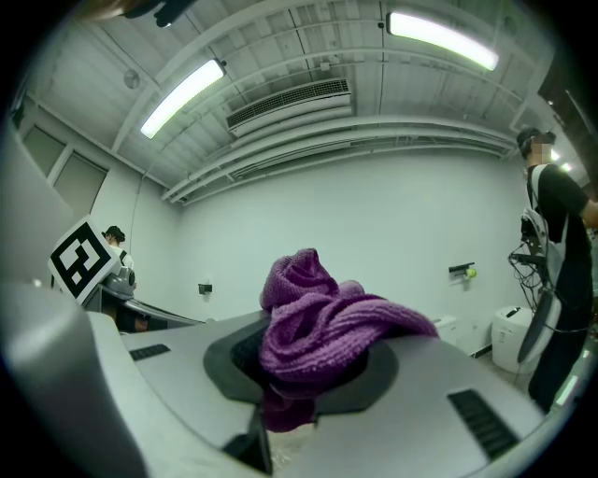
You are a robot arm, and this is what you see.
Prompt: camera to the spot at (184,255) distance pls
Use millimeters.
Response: 2039 millimeters

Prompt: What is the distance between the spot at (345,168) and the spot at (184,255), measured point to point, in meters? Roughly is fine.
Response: 2.84 meters

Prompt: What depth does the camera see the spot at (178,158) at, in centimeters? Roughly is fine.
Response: 164 centimeters

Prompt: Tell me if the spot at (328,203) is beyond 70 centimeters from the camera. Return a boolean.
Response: true

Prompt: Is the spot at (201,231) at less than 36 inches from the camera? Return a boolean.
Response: false

